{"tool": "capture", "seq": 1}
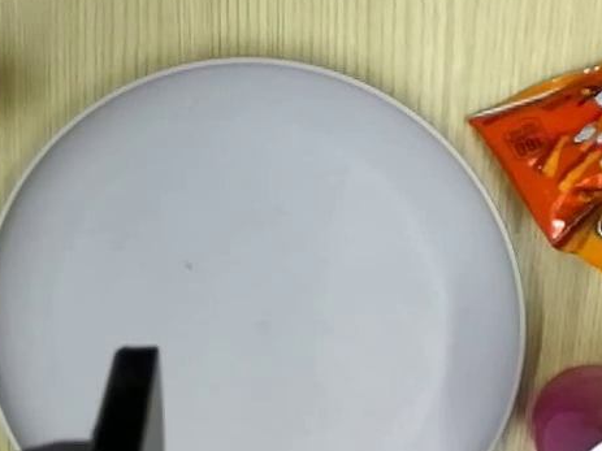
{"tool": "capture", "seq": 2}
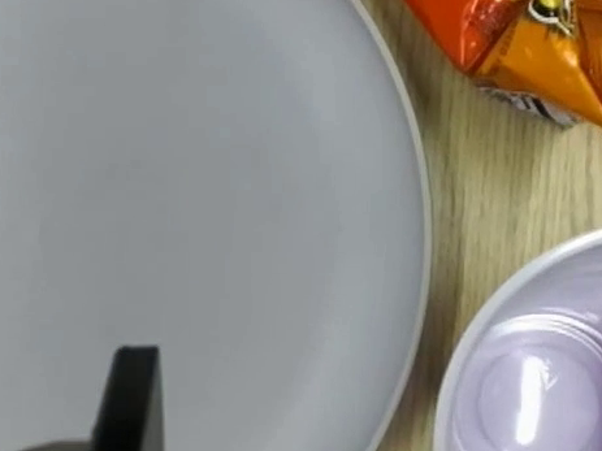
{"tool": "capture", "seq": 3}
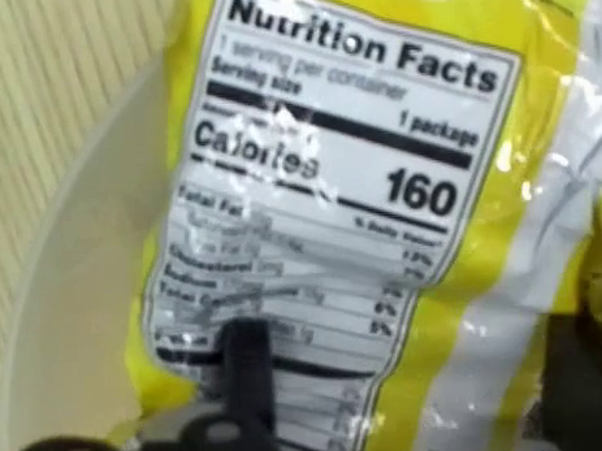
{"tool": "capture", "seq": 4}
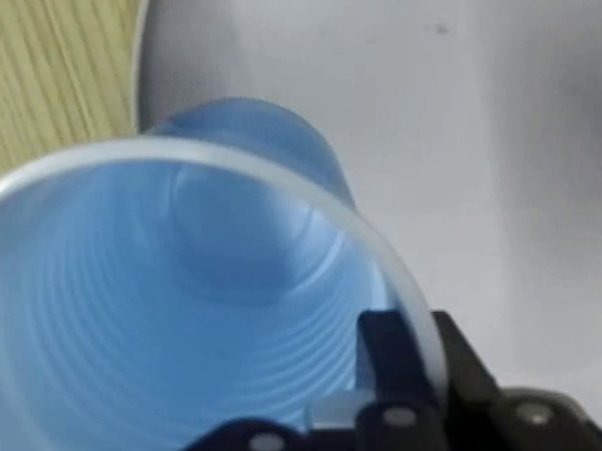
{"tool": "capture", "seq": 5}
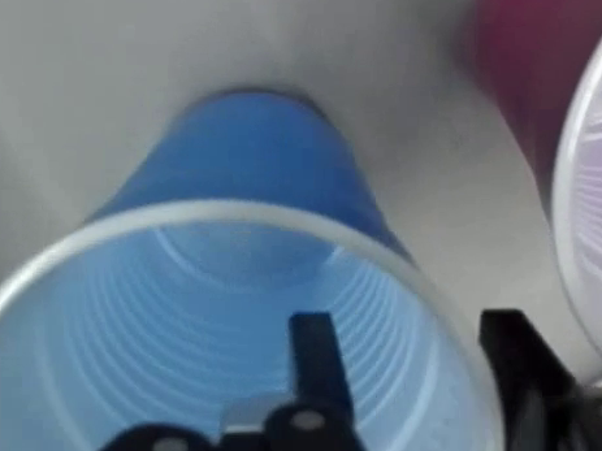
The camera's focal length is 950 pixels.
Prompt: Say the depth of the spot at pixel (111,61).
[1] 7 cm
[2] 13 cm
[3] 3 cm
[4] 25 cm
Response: 4

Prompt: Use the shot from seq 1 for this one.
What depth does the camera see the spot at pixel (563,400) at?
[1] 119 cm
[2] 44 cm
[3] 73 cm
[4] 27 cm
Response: 2

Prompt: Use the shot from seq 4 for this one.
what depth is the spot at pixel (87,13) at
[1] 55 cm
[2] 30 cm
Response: 2

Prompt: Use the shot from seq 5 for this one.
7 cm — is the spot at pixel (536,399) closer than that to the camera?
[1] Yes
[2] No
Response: 2

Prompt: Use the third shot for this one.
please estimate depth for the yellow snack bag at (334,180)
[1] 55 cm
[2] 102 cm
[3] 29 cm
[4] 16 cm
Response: 4

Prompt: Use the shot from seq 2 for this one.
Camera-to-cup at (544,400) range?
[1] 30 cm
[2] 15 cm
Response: 1

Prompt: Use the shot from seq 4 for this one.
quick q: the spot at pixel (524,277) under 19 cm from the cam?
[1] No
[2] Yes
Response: 1

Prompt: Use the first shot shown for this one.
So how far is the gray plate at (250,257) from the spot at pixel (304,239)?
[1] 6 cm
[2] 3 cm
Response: 2

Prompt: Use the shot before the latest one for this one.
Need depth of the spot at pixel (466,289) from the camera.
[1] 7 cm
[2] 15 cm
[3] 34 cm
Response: 3

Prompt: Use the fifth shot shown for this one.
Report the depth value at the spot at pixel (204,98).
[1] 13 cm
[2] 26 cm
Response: 2

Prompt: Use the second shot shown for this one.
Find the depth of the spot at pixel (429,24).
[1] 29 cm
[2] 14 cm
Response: 1

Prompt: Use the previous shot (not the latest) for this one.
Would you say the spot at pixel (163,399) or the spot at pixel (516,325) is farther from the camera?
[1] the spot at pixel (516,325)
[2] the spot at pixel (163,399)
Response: 1

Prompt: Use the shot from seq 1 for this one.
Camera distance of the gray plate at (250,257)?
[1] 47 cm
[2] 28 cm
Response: 1

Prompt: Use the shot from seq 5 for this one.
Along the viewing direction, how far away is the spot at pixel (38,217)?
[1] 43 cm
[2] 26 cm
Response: 2

